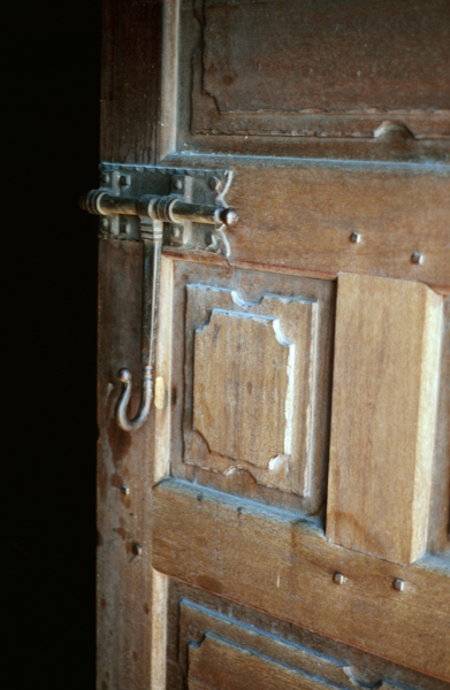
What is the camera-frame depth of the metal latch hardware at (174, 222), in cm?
163.9
